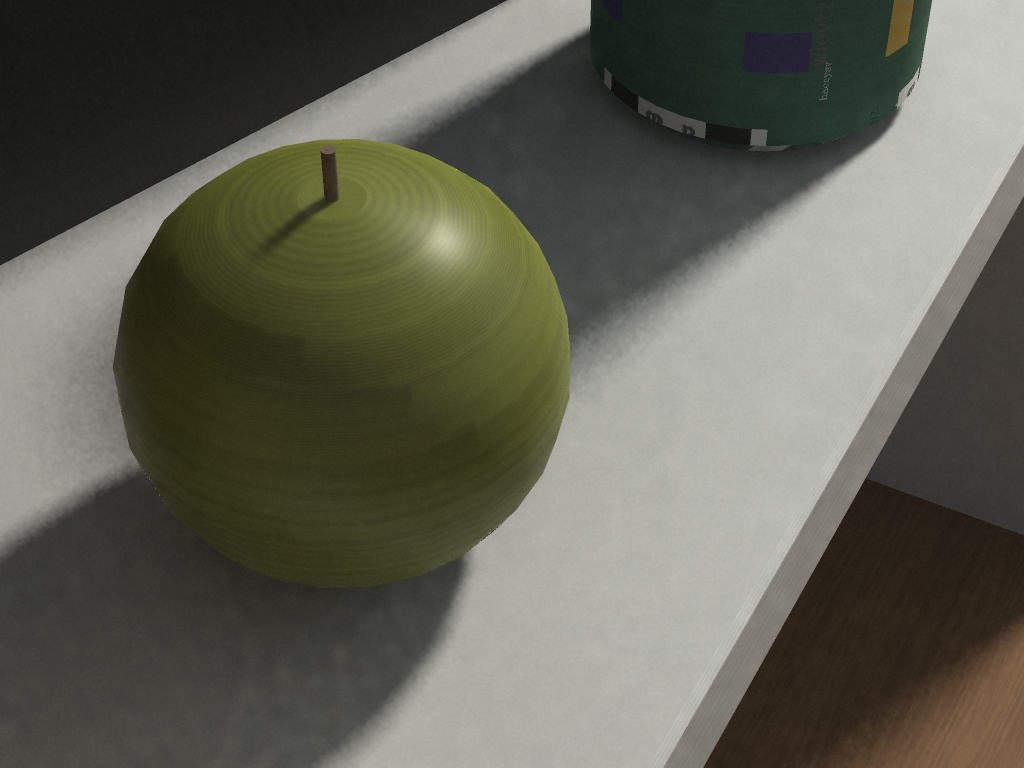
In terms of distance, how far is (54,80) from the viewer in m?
0.430

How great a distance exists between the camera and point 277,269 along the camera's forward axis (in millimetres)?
331

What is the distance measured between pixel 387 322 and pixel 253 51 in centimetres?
16.0

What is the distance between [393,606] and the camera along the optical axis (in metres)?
0.374

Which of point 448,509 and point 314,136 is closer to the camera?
point 448,509

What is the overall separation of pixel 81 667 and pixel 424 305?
96 mm

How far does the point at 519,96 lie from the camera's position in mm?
493

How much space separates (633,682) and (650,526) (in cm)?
3.8

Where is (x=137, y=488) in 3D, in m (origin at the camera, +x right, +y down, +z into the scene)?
(-0.074, 0.021, 0.396)

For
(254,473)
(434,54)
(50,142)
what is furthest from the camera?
(434,54)

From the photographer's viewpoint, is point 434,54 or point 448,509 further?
point 434,54

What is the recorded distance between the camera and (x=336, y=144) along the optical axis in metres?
0.359

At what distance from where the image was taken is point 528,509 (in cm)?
39.2

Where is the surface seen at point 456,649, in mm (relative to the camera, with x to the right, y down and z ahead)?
(-10, 49, 367)

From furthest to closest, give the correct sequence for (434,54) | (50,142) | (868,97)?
(434,54)
(868,97)
(50,142)

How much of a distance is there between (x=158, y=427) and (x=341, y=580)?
4.2 cm

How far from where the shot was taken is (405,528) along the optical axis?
0.340 m

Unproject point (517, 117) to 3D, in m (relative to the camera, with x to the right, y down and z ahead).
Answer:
(0.001, -0.065, 0.486)

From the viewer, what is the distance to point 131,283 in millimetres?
355

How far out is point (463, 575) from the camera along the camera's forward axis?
14.96 inches

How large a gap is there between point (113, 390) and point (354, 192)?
100 millimetres

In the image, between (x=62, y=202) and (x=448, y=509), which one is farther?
(x=62, y=202)

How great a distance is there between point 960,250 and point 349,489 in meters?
0.182
